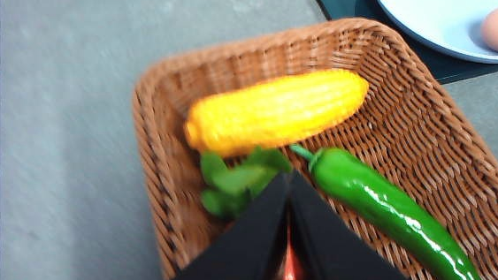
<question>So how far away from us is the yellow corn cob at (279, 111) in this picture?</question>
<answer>It's about 26.3 centimeters away.</answer>
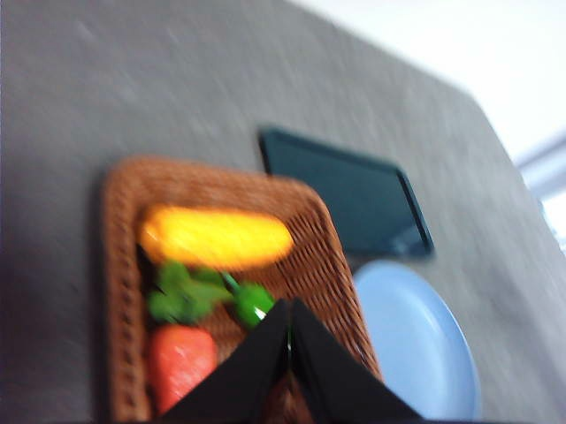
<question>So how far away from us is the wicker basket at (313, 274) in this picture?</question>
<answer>It's about 36.3 centimeters away.</answer>
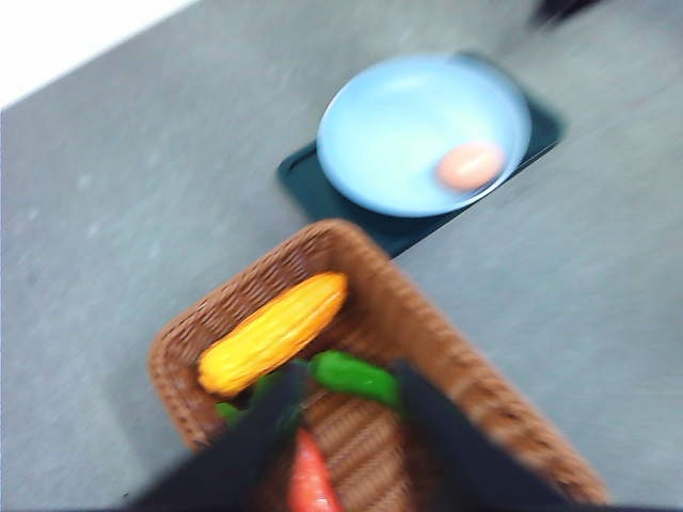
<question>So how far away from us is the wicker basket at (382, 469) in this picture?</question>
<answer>It's about 36.4 centimeters away.</answer>
